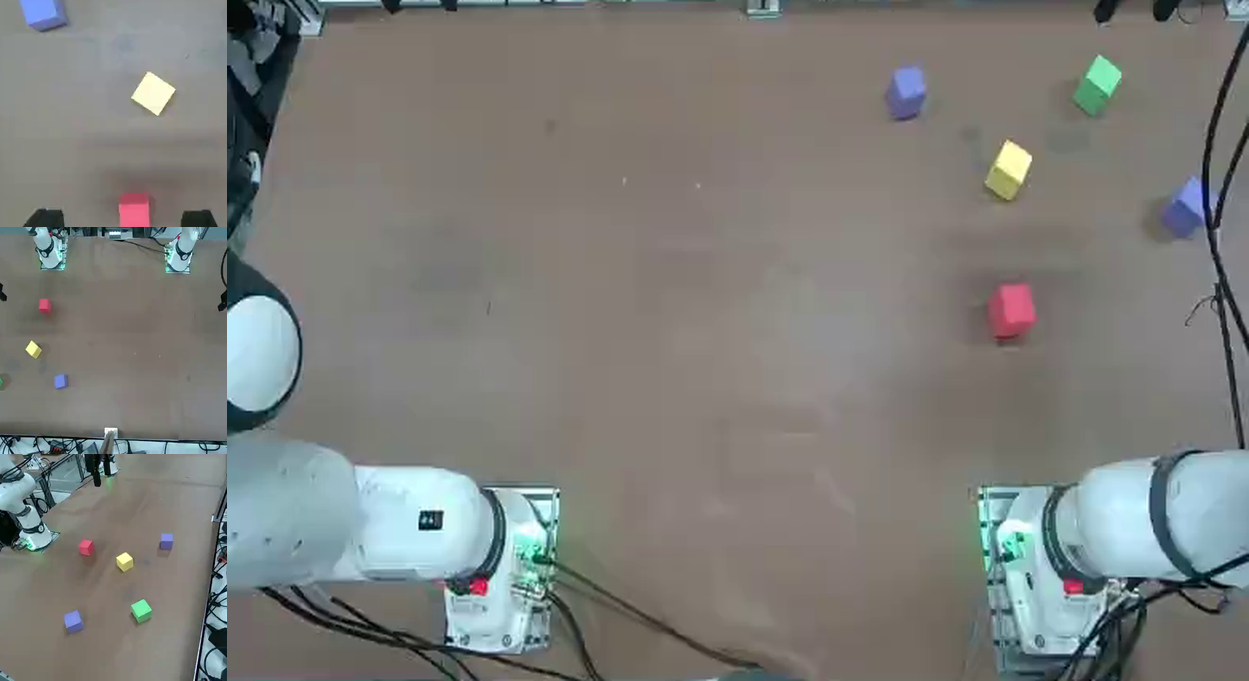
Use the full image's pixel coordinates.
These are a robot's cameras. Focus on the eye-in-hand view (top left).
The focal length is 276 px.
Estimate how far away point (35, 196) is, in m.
0.615
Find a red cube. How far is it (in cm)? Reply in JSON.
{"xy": [134, 213], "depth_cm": 55.4}
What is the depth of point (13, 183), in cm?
61.2
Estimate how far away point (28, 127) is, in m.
0.590
